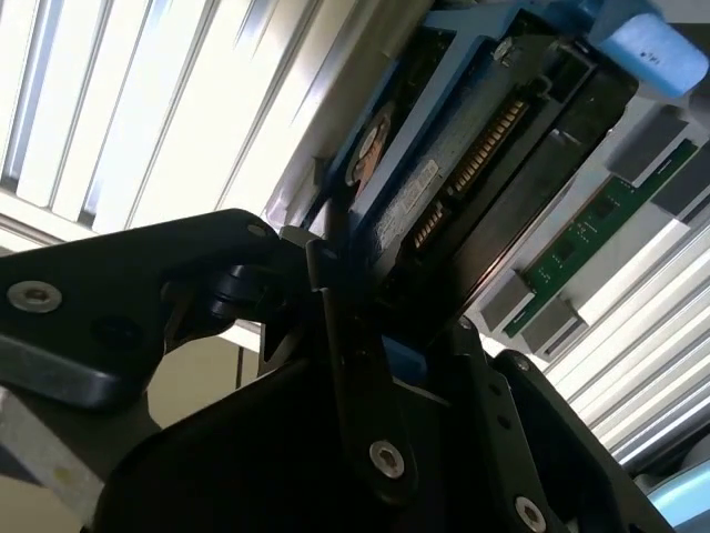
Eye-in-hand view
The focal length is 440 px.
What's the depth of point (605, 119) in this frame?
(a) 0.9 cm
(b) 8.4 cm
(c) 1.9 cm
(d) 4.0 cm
b
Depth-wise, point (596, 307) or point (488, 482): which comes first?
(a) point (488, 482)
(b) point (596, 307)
a
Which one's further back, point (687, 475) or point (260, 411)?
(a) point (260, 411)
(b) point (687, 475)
b
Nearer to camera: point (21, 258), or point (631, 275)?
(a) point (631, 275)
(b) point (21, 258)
b
